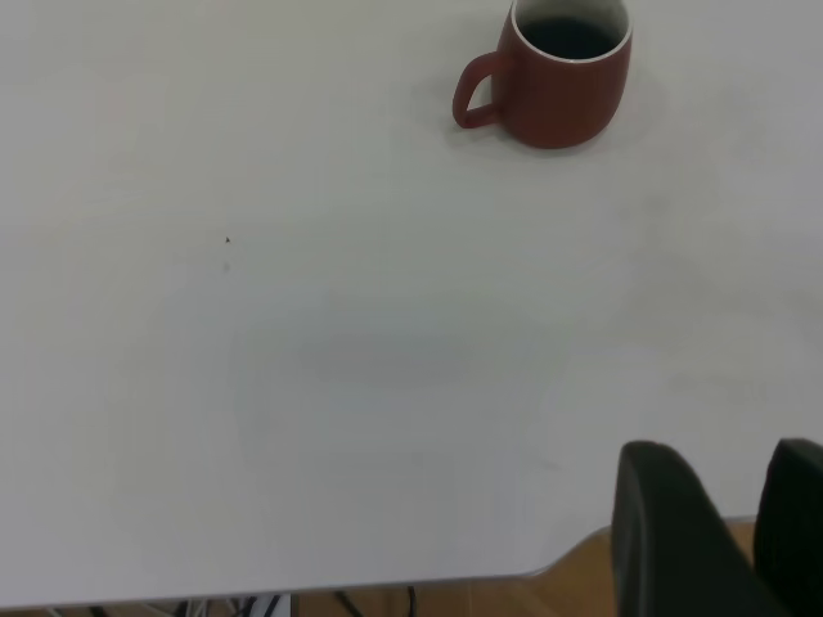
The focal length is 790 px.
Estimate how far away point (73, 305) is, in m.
0.520
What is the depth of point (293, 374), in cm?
49.7
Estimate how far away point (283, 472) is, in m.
0.470
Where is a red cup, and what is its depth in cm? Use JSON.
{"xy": [553, 102], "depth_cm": 52.9}
